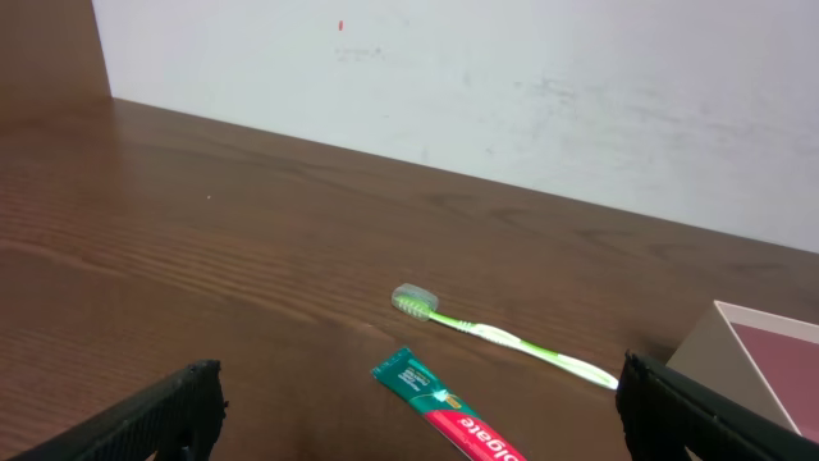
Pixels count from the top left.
[request] Check whether the green toothbrush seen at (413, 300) sits less than 40 cm away from the jaw tips.
[reply] yes
[request] For alignment with the toothpaste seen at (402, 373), what lateral step should the arm take? Give it in cm.
[reply] 0.6 cm to the left
[request] remaining TCP advance to the toothpaste? Give it in cm.
[reply] ~14.6 cm
